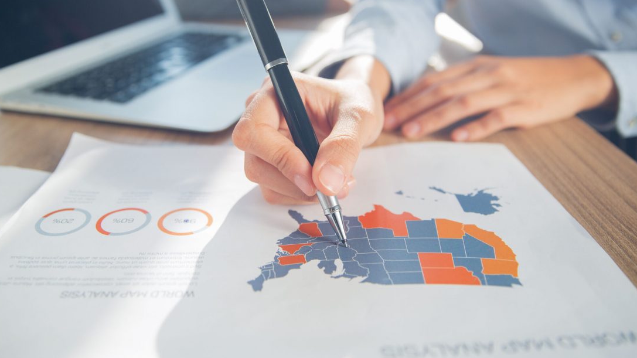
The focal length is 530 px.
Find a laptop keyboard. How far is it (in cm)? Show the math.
Pixel: (143, 68)
Endpoints: (40, 91), (243, 37)
Span in pixels = sqrt((243 - 40)**2 + (91 - 37)**2) = 210 px
Real span ~ 17.6 cm
Depth = focal length * real span / span in pixels = 530 * 17.6 / 210 = 44.4 cm
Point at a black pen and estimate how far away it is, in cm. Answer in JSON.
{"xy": [281, 80], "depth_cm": 27.3}
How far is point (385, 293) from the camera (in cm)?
22.1
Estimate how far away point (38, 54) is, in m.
0.419
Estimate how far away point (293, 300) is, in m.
0.219
